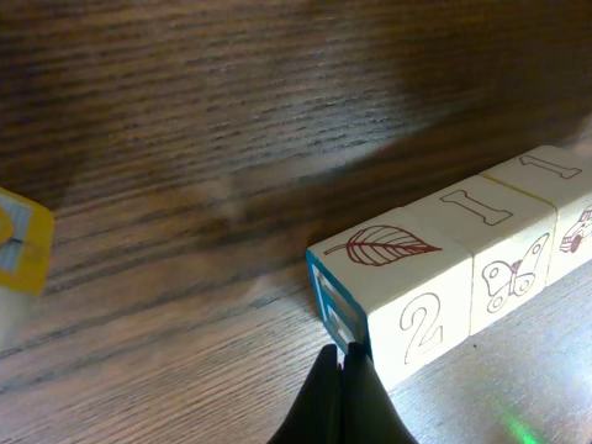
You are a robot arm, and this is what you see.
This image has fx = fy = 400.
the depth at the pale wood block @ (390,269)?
around 9.3 centimetres
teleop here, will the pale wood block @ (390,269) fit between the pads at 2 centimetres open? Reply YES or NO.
NO
